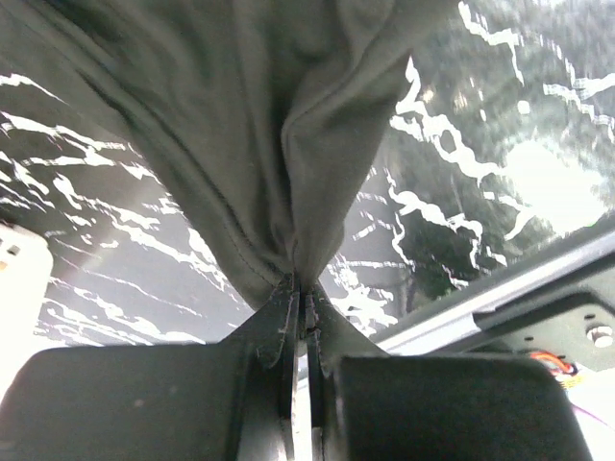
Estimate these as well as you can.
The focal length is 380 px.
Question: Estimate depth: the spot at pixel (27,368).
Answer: 3.2 centimeters

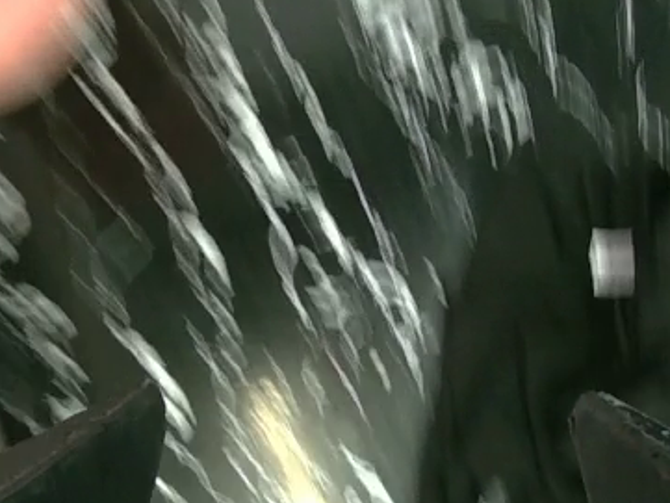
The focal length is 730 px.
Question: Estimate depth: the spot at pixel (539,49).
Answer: 42.7 centimeters

